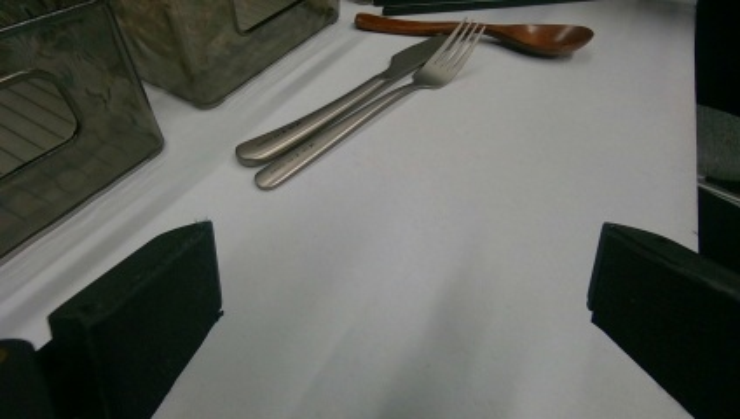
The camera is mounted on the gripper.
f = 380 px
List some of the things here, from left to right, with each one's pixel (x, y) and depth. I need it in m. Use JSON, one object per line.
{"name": "transparent gray plastic bin", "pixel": [75, 116], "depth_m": 0.154}
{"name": "transparent gray plastic bin", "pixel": [198, 51], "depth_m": 0.198}
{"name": "silver table knife", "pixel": [260, 151], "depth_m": 0.201}
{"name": "silver fork", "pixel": [447, 61], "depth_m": 0.272}
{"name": "brown wooden spoon", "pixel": [534, 39], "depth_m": 0.286}

